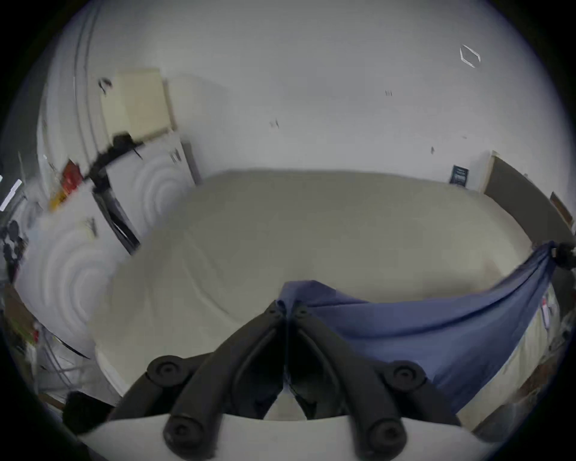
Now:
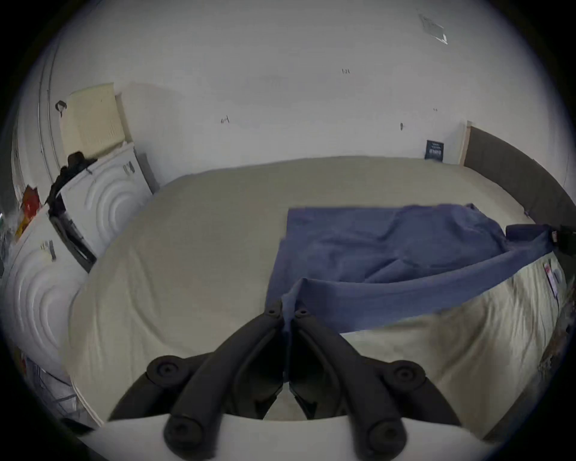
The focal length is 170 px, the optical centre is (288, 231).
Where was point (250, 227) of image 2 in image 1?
[304, 230]
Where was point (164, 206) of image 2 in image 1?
[214, 199]
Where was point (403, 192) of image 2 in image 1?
[425, 215]
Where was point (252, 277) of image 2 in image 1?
[310, 271]
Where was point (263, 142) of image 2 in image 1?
[307, 150]
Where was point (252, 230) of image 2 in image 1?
[306, 233]
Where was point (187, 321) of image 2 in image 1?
[257, 301]
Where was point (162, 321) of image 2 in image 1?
[231, 300]
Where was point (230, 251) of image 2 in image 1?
[290, 248]
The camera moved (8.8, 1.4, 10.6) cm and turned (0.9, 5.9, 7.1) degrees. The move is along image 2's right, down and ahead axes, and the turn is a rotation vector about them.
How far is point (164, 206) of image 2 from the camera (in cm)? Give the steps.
Match in image 1: (214, 199)
Lens distortion: too large to triangulate
Depth: about 58.5 cm
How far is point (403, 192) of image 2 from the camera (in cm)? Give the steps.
Match in image 1: (425, 215)
Lens distortion: too large to triangulate
Depth: about 46.5 cm
